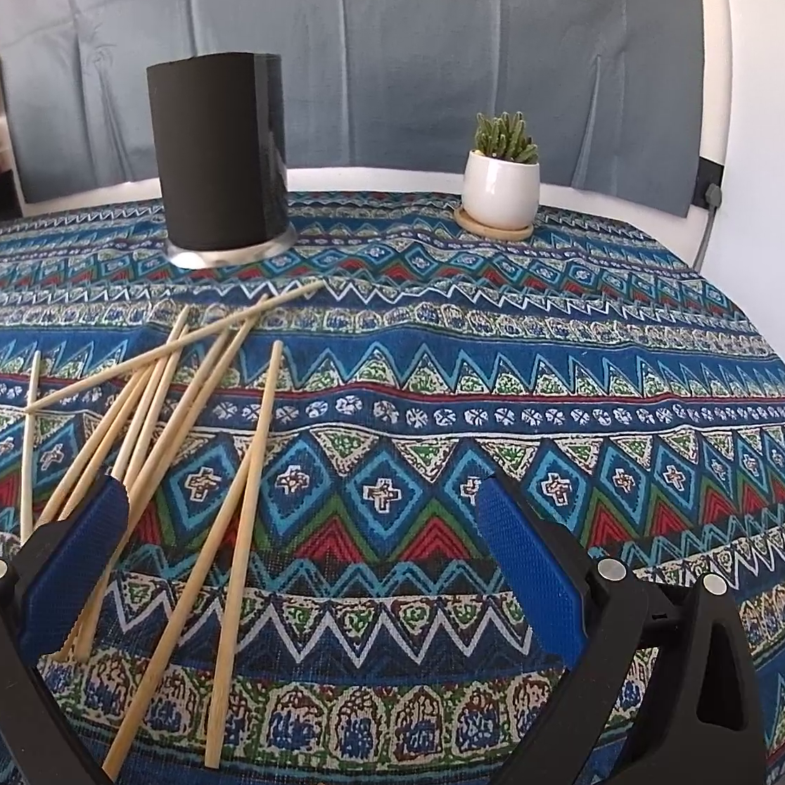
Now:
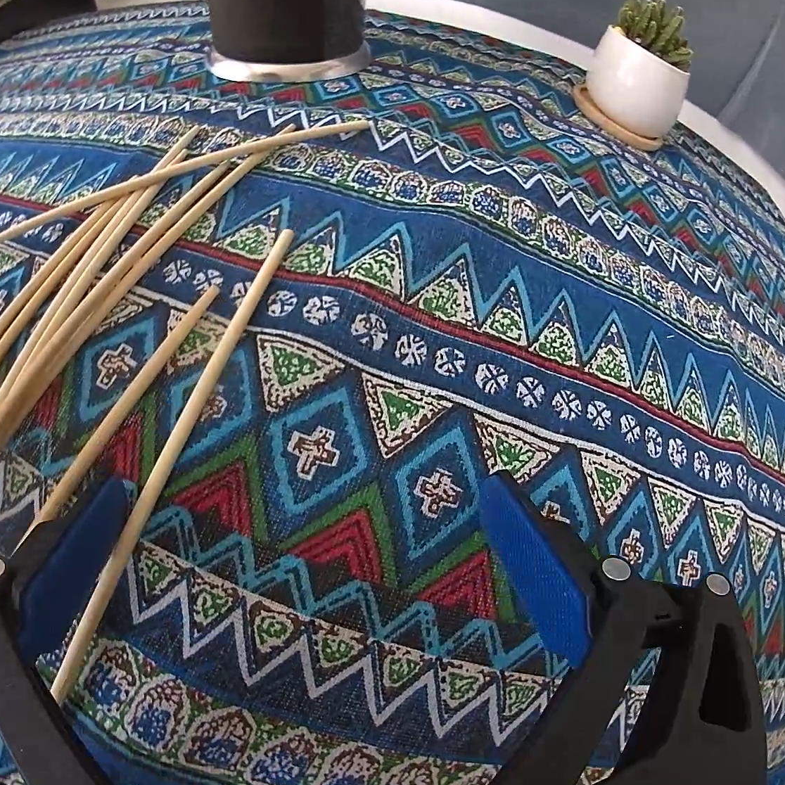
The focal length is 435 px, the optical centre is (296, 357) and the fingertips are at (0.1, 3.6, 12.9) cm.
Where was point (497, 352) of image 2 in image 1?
[472, 401]
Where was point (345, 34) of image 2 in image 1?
[275, 215]
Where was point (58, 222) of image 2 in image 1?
[94, 388]
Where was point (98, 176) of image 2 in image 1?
[116, 351]
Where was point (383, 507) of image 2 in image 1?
[447, 510]
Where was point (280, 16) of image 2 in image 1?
[229, 208]
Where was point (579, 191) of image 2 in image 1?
[485, 288]
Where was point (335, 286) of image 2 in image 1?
[351, 389]
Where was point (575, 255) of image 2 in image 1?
[497, 330]
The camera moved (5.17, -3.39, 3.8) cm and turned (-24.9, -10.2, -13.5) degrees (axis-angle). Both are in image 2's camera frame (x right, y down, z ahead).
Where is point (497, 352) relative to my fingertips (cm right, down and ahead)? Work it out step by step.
In image 1: (472, 401)
Lens distortion: too large to triangulate
Depth ≈ 13.5 cm
Right of the camera ≈ 6.8 cm
Down from the camera ≈ -0.2 cm
From the fingertips = (right, down, depth) − fingertips = (6.8, -0.2, 13.5) − (0.1, 3.6, 12.9) = (6.7, -3.8, 0.6) cm
Is that point where the fingertips would close? no
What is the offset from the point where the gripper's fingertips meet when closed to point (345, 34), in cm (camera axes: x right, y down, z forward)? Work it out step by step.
In image 1: (275, 215)
Lens distortion: too large to triangulate
Depth ≈ 21.9 cm
Right of the camera ≈ 3.1 cm
Down from the camera ≈ -20.6 cm
From the fingertips = (right, down, depth) − fingertips = (3.1, -20.6, 21.9) − (0.1, 3.6, 12.9) = (3.0, -24.2, 9.0) cm
Is that point where the fingertips would close? no
